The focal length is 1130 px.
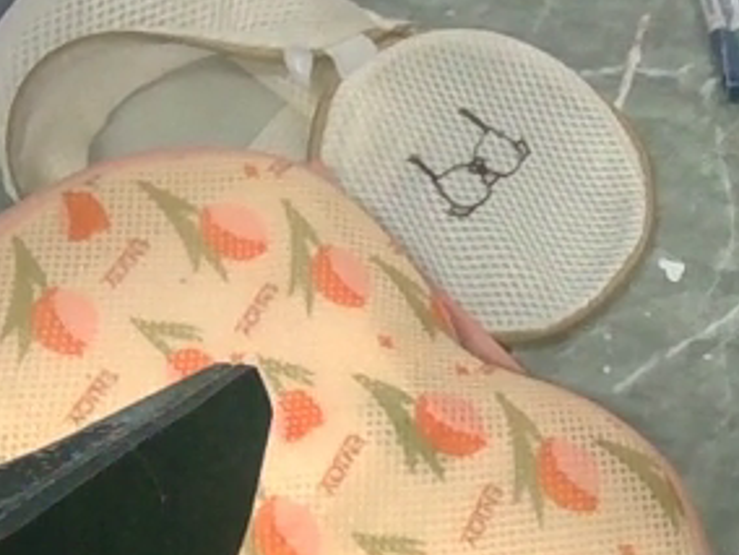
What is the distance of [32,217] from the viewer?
0.46 m

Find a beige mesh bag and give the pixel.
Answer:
(480,165)

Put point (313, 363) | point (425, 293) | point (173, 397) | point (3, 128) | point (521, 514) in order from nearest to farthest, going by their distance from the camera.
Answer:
point (173, 397) < point (521, 514) < point (313, 363) < point (425, 293) < point (3, 128)

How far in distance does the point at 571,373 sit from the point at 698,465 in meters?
0.07

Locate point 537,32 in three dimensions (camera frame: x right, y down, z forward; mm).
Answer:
(87, -126, 575)

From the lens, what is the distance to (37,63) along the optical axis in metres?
0.52

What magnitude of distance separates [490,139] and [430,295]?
4.10 inches

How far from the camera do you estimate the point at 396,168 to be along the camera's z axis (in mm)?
511

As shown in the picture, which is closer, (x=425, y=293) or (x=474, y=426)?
(x=474, y=426)

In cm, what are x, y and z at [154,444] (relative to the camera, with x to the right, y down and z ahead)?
(-2.1, 1.7, 12.1)

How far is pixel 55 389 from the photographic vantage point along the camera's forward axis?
427 mm

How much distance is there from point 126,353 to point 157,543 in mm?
319

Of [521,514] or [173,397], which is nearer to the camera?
[173,397]

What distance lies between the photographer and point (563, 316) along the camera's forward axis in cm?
48.2

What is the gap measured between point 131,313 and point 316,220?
76 millimetres

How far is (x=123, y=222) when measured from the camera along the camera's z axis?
459mm

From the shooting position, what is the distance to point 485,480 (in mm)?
400

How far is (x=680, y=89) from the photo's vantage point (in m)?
0.56
